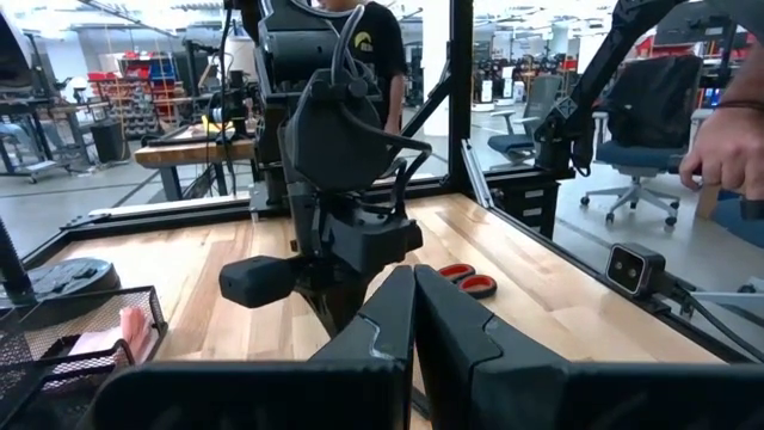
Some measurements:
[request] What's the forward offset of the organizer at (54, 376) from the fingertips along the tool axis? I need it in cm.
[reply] 14.3 cm.
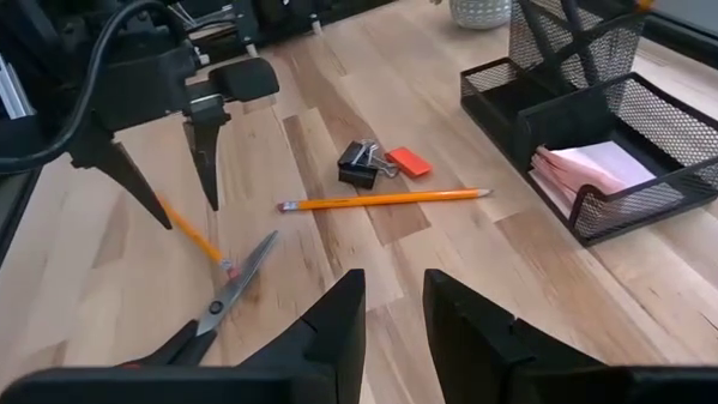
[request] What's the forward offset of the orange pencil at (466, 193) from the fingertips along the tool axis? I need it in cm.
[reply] 21.8 cm.
